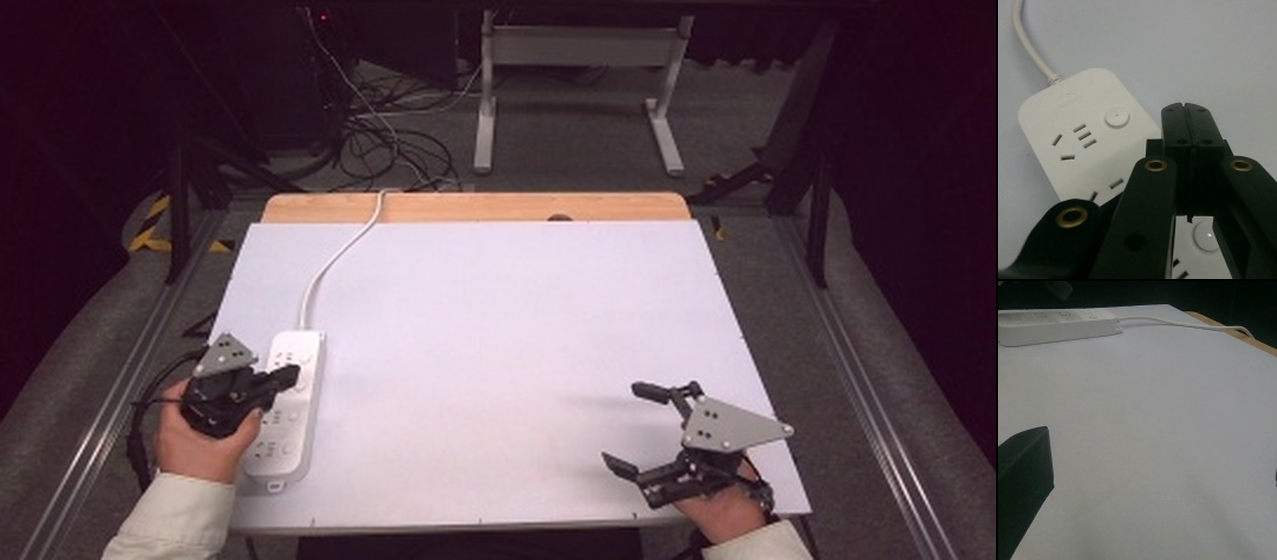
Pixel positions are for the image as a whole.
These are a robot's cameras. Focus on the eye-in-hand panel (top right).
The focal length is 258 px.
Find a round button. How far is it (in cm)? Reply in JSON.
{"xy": [1116, 117], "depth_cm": 15.5}
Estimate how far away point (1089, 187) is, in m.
0.14
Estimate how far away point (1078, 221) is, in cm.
6.0
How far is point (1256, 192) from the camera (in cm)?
6.7
